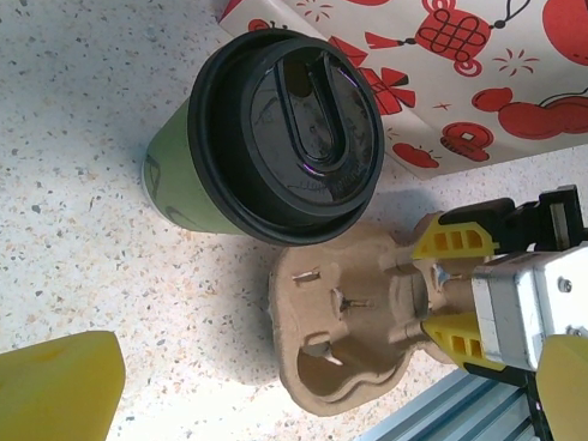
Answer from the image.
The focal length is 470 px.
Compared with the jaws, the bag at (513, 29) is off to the right.
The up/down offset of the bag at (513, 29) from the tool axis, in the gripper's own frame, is 3.7 cm up.
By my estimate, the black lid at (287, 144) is 17.0 cm from the camera.
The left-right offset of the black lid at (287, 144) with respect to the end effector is 1.6 cm left.
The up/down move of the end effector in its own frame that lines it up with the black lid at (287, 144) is 0.9 cm up.
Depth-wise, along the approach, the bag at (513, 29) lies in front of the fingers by 17.6 cm.
